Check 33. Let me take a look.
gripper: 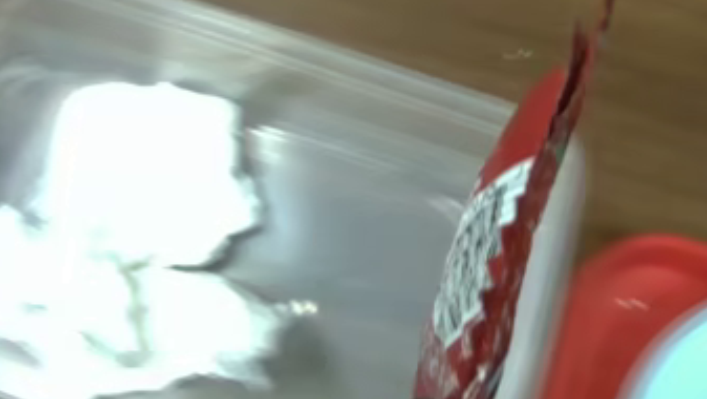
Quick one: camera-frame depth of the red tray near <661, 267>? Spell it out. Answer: Thirty-two centimetres.
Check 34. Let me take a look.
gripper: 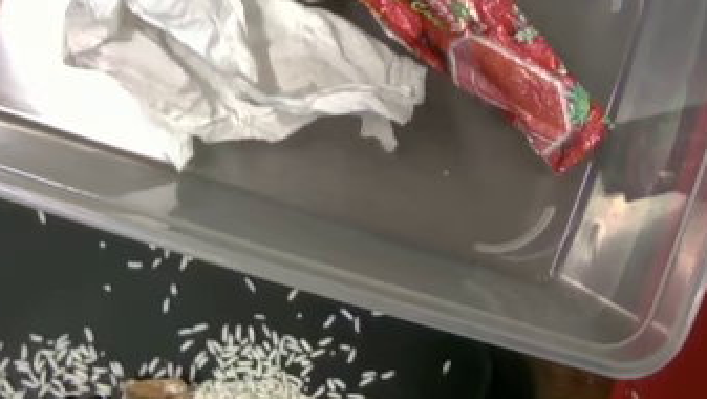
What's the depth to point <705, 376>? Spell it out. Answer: Twenty-nine centimetres.
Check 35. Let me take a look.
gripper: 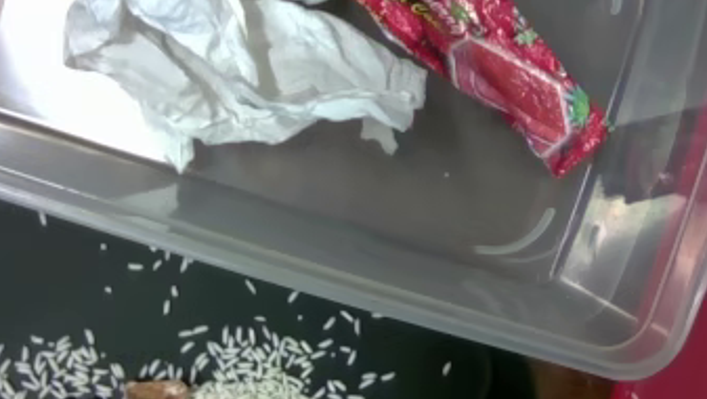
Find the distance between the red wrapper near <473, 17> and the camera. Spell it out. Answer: Twenty-seven centimetres.
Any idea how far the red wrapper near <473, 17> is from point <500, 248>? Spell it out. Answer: Ten centimetres.
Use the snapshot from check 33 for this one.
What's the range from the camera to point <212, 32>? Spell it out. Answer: Thirty-seven centimetres.
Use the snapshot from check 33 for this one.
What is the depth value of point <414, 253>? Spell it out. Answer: Thirty-three centimetres.
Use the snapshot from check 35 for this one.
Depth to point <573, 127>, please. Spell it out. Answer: Twenty-seven centimetres.
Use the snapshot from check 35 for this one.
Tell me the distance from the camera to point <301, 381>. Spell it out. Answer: Twenty-nine centimetres.
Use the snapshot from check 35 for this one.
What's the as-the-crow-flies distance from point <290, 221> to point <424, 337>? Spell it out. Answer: Eight centimetres.
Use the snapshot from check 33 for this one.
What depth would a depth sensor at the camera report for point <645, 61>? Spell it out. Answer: Thirty-five centimetres.
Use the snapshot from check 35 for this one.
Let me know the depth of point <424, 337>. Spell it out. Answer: Twenty-nine centimetres.
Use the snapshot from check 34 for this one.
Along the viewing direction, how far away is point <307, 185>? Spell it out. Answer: Twenty-nine centimetres.
